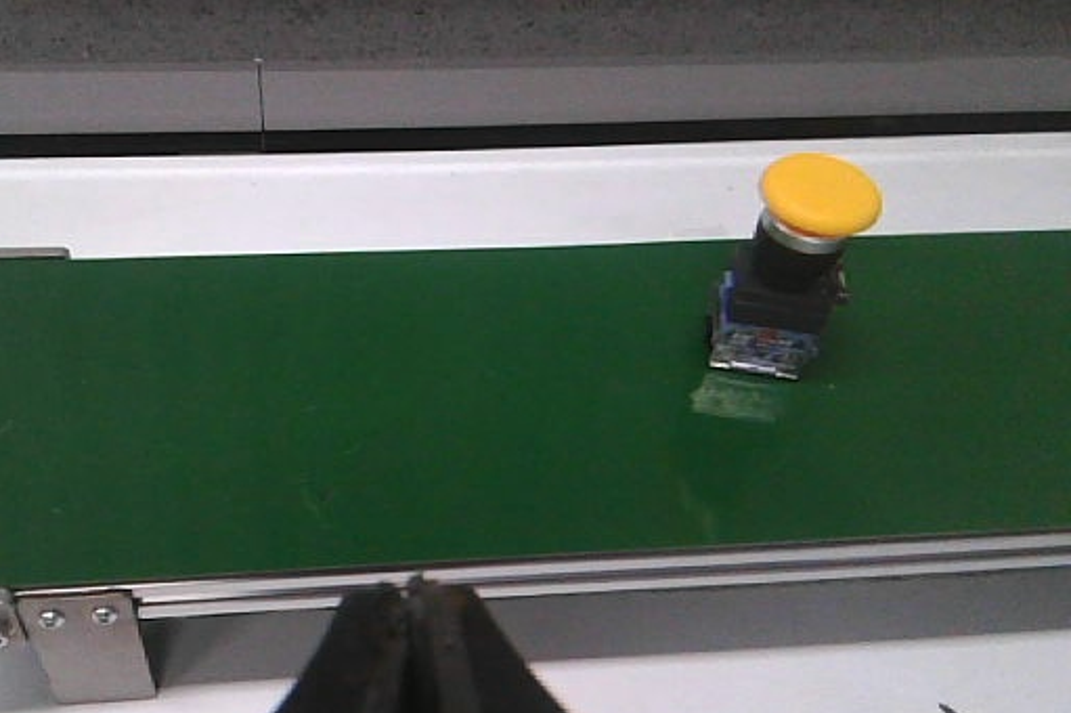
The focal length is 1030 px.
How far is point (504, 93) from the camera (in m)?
0.573
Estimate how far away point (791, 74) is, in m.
0.587
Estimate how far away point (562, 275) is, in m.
0.422
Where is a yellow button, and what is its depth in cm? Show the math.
Position in the image: (816, 193)
Edge pixels: (763, 196), (881, 196)
Size in the image = 881 - 763 = 118 px
Real size ≈ 3.7 cm
Depth = focal length * real size / size in the image = 1030 * 3.7 / 118 = 32.3 cm
